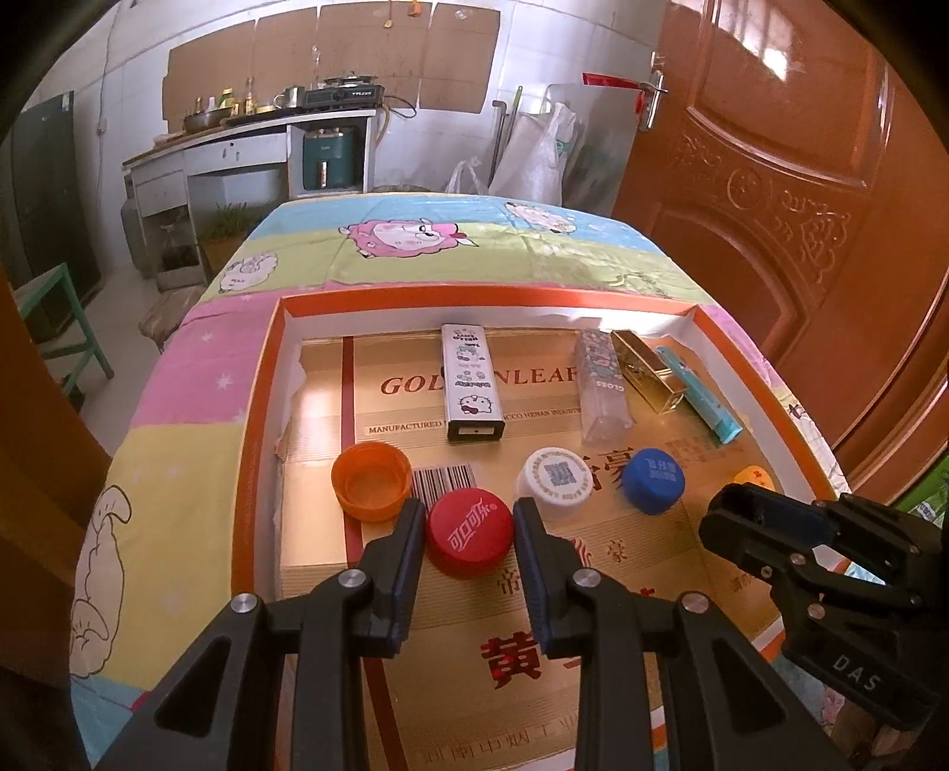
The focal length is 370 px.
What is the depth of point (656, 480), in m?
0.142
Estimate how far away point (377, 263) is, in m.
0.276
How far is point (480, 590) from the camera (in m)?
0.119
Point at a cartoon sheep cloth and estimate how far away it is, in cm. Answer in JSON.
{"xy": [377, 236], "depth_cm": 31.2}
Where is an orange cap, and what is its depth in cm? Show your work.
Location: (370, 475)
Edge pixels: (331, 481), (411, 481)
Size in pixels = 411 - 331 = 80 px
Actual size ≈ 2.9 cm
Distance from the camera = focal length × actual size / size in pixels = 370 × 2.9 / 80 = 13.4 cm
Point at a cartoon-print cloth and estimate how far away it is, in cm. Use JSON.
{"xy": [202, 376], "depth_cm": 16.8}
